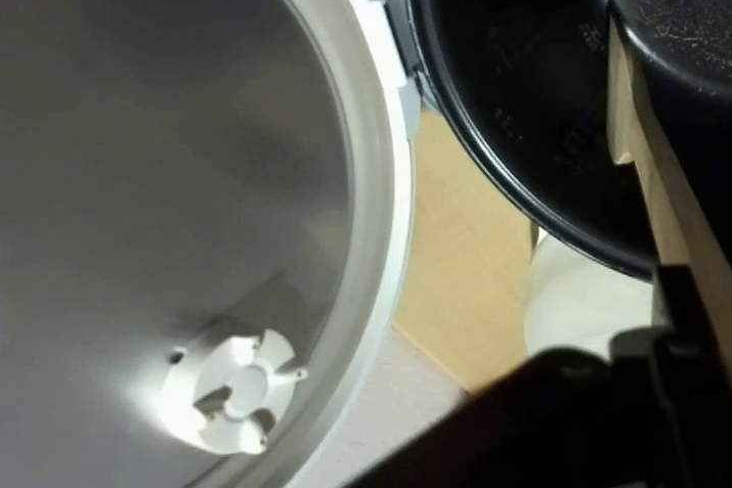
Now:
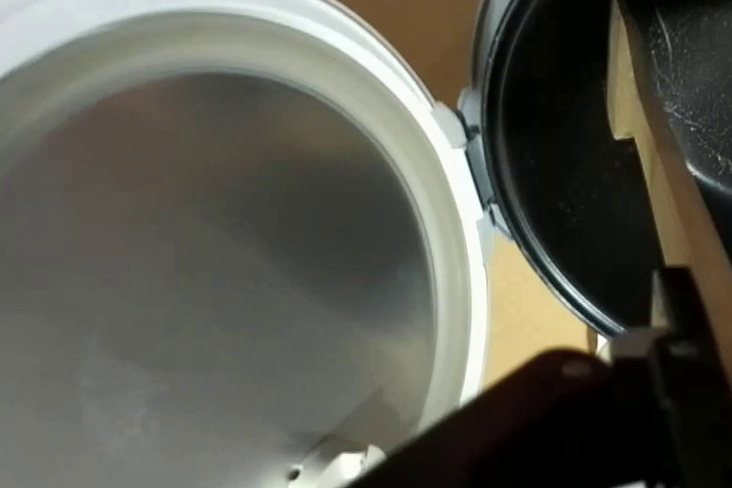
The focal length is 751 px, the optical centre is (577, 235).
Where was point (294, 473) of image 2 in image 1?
[176, 356]
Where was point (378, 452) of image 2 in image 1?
[280, 341]
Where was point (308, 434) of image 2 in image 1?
[193, 314]
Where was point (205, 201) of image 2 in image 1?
[46, 28]
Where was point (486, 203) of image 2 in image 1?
[411, 69]
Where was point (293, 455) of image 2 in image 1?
[175, 337]
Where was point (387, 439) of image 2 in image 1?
[291, 325]
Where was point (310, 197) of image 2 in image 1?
[192, 41]
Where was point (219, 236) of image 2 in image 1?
[68, 75]
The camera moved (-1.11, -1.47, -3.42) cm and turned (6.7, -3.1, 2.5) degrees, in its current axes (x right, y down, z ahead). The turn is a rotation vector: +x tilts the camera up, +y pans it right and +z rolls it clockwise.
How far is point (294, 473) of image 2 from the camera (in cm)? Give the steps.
Match in image 1: (176, 356)
Lens distortion: small
Without the rotation = (176, 356) rotated by (-6.7, 3.1, -2.5) degrees = (224, 460)
Shift in x = 224 - 294 = -70 px
Pixels from centre = 224 - 577 = -353 px
Depth = (focal length * move right - pixels from centre * move ahead) / shift = (751 * (-1.11) - (-353) * (-3.42)) / (-70) = (-833.61 - 1207.26) / (-70) = -2040.87 / (-70) = 29.2 cm
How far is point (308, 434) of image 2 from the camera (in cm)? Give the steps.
Match in image 1: (193, 314)
Lens distortion: small
Without the rotation = (193, 314) rotated by (-6.7, 3.1, -2.5) degrees = (241, 417)
Shift in x = 241 - 308 = -67 px
Pixels from centre = 241 - 577 = -336 px
Depth = (focal length * move right - pixels from centre * move ahead) / shift = (751 * (-1.11) - (-336) * (-3.42)) / (-67) = (-833.61 - 1149.12) / (-67) = -1982.73 / (-67) = 29.6 cm
